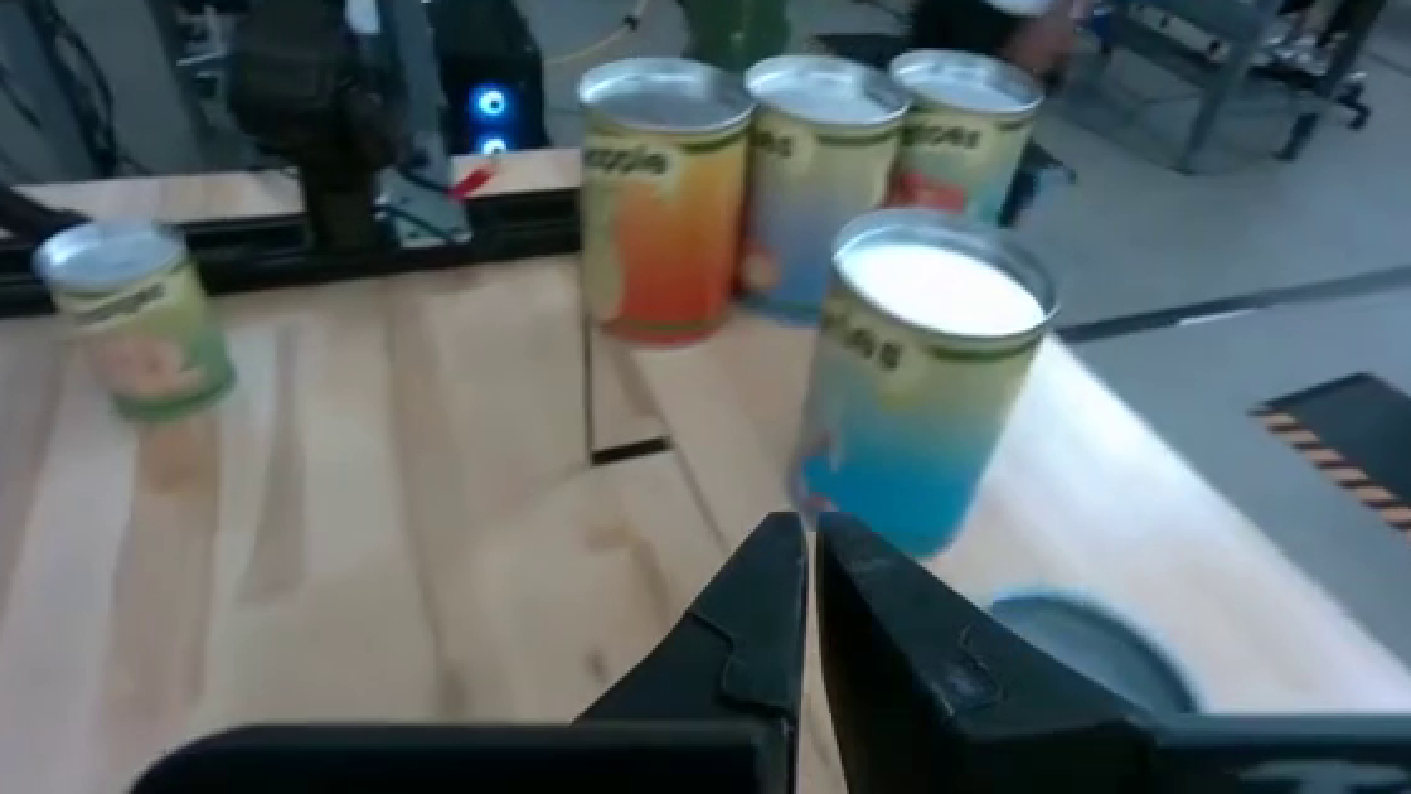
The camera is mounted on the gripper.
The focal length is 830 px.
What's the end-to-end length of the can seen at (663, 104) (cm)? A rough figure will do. 11 centimetres.
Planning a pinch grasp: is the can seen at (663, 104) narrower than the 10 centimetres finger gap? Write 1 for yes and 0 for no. 1
